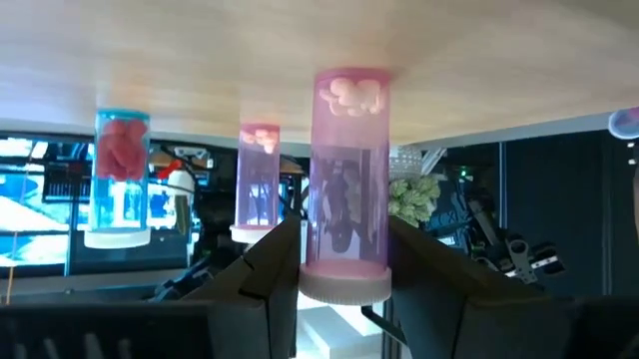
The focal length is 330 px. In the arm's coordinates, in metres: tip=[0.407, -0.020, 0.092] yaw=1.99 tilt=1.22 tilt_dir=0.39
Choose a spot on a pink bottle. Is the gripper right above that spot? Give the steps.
Pink bottle: at (344, 272)
Going straight down, the gripper lands at: (359, 92)
Error right in the picture ~ -0.002 m
Error up in the picture ~ 0.022 m (measured in the arm's xy plane; from this camera angle, the point appears below the landing spot)
Picture right, in the arm's axes = (cos(yaw), sin(yaw)) = (cos(1.99), sin(1.99)) = (-0.407, 0.913)
Picture up, in the arm's axes = (-sin(yaw), cos(yaw)) = (-0.913, -0.407)
Move = error right * picture right + error up * picture up = -0.002 * (-0.407, 0.913) + 0.022 * (-0.913, -0.407) = (-0.019, -0.011) m
Goal = tip + move = (0.407, -0.020) + (-0.019, -0.011) = (0.388, -0.031) m
Distance to move = sqrt((-0.019)**2 + (-0.011)**2) = 0.022 m
Lined up (within 0.02 m)? 0.022 >= 0.02, so no
